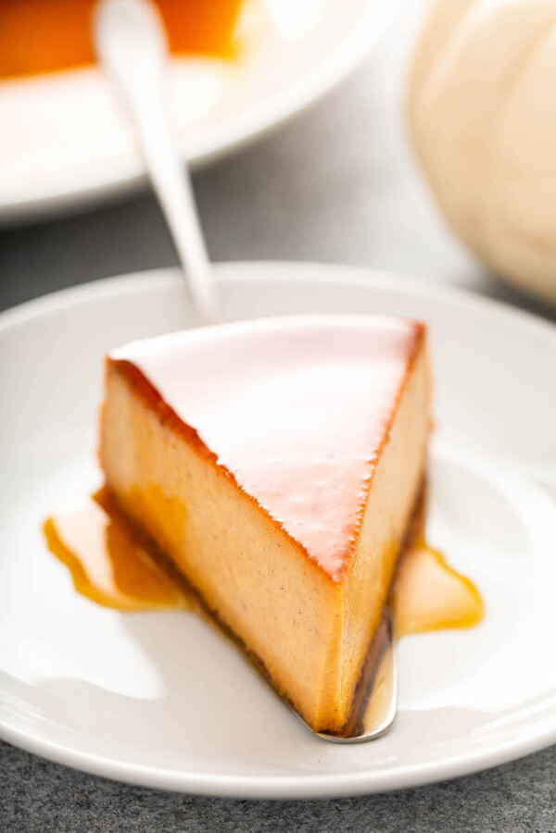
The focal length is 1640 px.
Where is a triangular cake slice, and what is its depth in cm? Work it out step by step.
Pixel: (278, 482)
Endpoints: (237, 327), (341, 727)
Size in the image = √((341 - 237)² + (727 - 327)²) = 413 px
Physical size ≈ 9.8 cm
Depth = focal length · physical size / size in the image = 1640 · 9.8 / 413 = 38.9 cm
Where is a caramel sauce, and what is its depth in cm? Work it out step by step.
Pixel: (152, 585)
Endpoints: (48, 544), (482, 603)
Size in the image = √((482 - 48)² + (603 - 544)²) = 438 px
Physical size ≈ 10.6 cm
Depth = focal length · physical size / size in the image = 1640 · 10.6 / 438 = 39.7 cm
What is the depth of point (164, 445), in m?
0.399
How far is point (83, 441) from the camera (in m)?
0.436
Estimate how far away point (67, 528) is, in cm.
40.7
